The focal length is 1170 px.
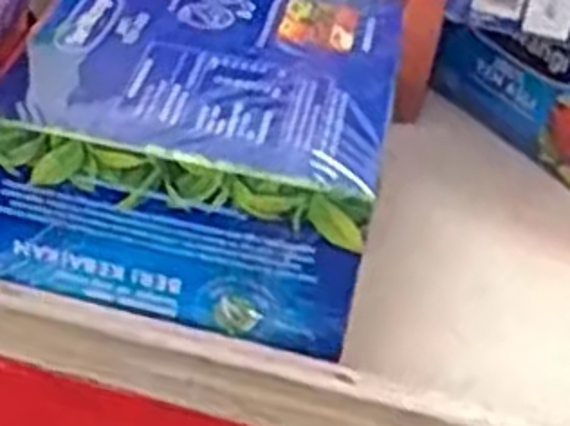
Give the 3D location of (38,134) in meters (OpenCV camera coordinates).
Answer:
(-0.064, -0.020, 0.298)

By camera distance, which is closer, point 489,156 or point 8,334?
point 8,334

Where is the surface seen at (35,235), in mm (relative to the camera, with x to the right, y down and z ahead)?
(-68, 6, 315)

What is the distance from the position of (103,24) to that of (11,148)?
0.063 metres

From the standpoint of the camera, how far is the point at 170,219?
0.997 ft

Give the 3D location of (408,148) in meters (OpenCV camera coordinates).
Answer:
(0.043, -0.023, 0.422)

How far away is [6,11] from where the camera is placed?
315 mm

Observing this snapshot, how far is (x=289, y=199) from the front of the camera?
0.295m

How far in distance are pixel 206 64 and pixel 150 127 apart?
0.036 meters

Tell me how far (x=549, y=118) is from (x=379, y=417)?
15.7cm

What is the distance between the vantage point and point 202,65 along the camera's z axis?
332mm

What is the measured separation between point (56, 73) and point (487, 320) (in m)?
0.146

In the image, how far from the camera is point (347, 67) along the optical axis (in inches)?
13.66

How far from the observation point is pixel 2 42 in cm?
31.7

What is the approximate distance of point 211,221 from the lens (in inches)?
11.90

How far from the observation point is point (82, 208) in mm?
307

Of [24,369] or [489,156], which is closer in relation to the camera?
[24,369]

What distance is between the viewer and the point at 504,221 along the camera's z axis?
1.305 feet

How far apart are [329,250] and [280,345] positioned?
0.035 m

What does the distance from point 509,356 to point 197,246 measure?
10.1 cm
